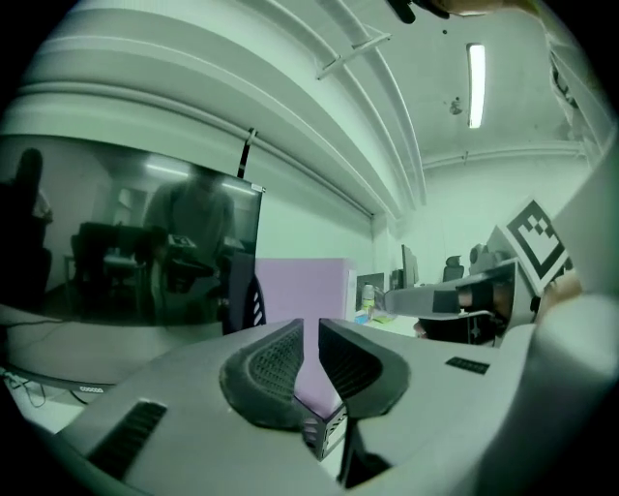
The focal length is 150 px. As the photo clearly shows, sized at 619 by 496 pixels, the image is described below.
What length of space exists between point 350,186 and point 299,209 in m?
0.64

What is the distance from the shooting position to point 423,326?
0.450 feet

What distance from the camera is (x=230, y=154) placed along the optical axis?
612 mm

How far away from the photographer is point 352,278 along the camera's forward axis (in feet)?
0.54

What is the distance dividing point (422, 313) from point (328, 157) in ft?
3.45

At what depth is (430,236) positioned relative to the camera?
2099 millimetres

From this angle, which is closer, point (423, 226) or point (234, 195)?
point (234, 195)

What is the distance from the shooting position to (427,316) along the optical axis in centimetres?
9.6

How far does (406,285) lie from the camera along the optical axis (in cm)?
70.1

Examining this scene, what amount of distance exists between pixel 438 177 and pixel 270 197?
304.1cm

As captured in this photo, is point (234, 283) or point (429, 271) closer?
point (234, 283)

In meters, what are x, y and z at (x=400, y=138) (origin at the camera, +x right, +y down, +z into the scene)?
(1.506, -1.826, 1.881)

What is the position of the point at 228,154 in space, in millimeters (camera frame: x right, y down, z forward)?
(-412, -463, 604)

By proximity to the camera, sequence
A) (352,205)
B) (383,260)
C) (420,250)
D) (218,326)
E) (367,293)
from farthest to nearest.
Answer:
(420,250)
(383,260)
(352,205)
(367,293)
(218,326)

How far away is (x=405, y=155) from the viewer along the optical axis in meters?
2.24

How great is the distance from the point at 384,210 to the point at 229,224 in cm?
197.7

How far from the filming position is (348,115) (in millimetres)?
963
